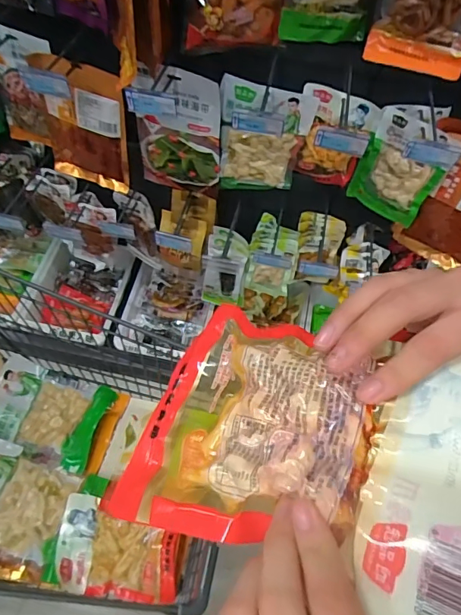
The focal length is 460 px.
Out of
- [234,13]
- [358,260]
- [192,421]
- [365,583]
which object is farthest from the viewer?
[358,260]

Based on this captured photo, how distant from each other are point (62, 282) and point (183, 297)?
38.8 centimetres

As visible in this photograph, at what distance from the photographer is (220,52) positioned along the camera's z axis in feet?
2.80

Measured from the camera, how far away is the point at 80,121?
968 millimetres

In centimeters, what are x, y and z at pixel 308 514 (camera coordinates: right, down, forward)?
(3.6, 9.7, 21.7)

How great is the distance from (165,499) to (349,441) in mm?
109

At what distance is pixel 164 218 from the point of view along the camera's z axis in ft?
3.79

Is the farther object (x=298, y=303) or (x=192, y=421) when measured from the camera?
(x=298, y=303)

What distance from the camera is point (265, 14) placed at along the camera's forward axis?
0.80 m

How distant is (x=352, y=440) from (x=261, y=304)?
1230 millimetres

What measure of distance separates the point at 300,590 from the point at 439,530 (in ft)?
0.21

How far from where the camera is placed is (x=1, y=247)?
1360 millimetres

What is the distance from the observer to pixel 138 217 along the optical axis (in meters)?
1.18

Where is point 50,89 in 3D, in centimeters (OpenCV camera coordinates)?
(-30.9, -37.3, 79.3)

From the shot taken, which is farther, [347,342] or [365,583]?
[347,342]

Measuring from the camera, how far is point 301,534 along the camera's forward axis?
0.21m

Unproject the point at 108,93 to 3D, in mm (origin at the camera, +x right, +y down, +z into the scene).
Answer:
(-232, -407, 881)

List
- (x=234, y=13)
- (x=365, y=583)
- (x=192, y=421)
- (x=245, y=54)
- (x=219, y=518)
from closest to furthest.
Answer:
(x=365, y=583), (x=219, y=518), (x=192, y=421), (x=234, y=13), (x=245, y=54)

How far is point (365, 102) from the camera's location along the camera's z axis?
882 millimetres

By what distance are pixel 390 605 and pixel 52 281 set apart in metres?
1.43

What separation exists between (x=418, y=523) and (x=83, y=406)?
2.787 feet

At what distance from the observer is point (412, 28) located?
30.63 inches

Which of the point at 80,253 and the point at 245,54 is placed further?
the point at 80,253
